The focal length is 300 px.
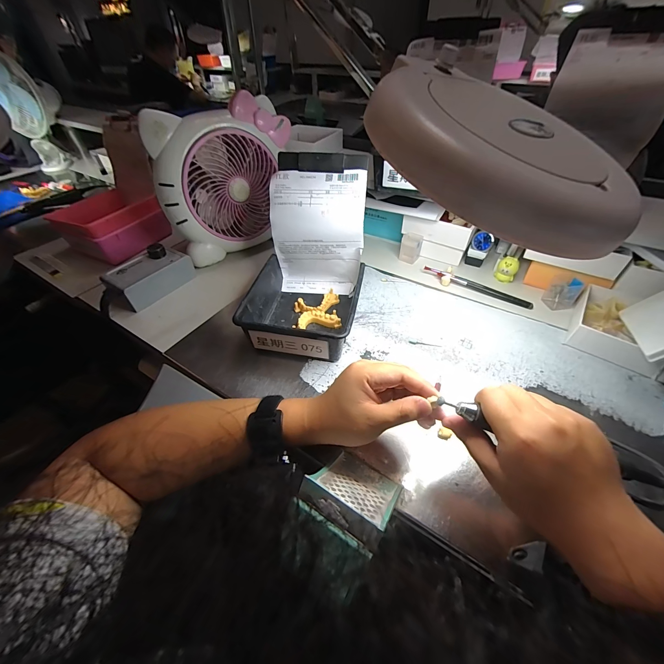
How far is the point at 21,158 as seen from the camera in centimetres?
117.7

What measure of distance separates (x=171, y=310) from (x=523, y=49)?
2.259 m

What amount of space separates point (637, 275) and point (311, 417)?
1.758ft

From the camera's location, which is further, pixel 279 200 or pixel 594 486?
pixel 279 200

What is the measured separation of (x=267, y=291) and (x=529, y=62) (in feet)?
6.562

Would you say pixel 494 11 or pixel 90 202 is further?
pixel 494 11

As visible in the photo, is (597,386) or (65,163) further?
(65,163)

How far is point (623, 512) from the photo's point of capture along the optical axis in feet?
0.657

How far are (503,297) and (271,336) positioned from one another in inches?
16.28

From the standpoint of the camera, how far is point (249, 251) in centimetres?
66.0

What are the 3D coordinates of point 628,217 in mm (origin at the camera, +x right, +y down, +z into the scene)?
(202, -78, 201)

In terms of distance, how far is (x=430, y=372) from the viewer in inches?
16.25

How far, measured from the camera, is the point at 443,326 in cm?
47.7

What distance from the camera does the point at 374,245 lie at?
2.169 feet

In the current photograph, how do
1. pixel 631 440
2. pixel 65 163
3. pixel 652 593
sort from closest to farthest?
1. pixel 652 593
2. pixel 631 440
3. pixel 65 163

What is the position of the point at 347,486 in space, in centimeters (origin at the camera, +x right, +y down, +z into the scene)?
(1.5, 15.0, 28.7)

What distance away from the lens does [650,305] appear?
41.9cm

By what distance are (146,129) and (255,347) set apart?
0.379m

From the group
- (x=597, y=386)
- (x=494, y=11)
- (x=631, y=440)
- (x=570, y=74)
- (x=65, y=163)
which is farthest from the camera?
(x=494, y=11)

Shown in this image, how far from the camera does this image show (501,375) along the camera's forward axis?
40.6cm

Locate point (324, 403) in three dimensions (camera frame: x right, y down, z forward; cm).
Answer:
(-0.7, 7.1, 29.5)

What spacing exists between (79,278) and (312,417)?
2.135ft

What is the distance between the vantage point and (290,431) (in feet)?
0.974
